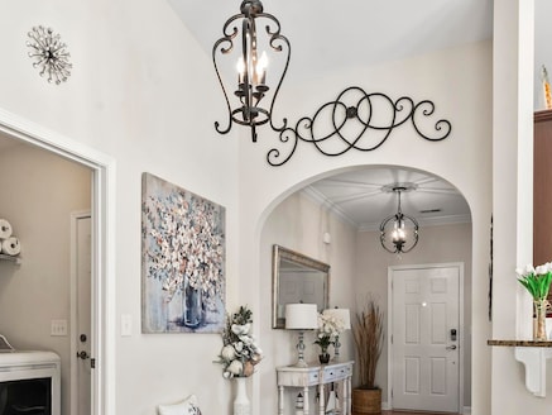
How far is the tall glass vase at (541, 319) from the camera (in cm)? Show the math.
Edges: (541, 299), (540, 340)
True size ≈ 21.6 cm
Size in the image = √((541 − 540)² + (340 − 299)²) = 41 px
Focal length ≈ 570 px
Depth = focal length × true size ÷ size in the image = 570 × 21.6 ÷ 41 = 300.3 cm
